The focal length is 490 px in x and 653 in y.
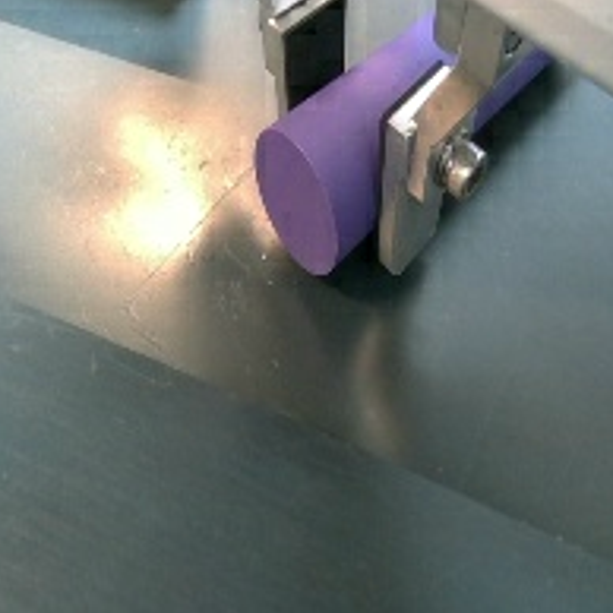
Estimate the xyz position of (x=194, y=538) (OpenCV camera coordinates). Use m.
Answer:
(-0.016, 0.026, 0.074)

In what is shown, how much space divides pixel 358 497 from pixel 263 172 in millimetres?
74

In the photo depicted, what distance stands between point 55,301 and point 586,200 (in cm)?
16.9

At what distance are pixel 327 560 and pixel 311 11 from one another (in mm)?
107

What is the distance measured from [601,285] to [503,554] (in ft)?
0.280

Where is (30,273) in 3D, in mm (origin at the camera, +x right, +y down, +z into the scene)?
(-81, -7, 148)

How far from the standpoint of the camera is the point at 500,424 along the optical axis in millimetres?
126

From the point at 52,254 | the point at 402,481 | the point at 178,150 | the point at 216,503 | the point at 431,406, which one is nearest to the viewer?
the point at 216,503

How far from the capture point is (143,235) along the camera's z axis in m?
0.154

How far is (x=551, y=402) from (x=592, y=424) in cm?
1.1

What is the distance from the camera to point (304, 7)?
5.29 inches

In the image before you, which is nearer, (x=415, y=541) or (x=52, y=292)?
(x=415, y=541)

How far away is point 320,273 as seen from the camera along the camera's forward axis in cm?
13.6

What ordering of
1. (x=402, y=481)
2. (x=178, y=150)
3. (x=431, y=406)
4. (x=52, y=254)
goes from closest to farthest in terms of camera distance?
1. (x=402, y=481)
2. (x=431, y=406)
3. (x=52, y=254)
4. (x=178, y=150)

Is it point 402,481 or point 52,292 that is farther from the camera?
point 52,292

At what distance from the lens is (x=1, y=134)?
0.572 feet

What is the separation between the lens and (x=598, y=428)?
12.5cm

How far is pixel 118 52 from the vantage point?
19.6 centimetres

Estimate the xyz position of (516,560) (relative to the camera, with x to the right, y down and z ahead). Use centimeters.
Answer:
(3.9, 3.6, 9.1)

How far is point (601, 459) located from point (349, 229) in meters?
0.078

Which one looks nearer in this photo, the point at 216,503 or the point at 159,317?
the point at 216,503

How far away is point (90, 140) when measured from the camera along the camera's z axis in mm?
173

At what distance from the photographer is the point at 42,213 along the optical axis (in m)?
0.158
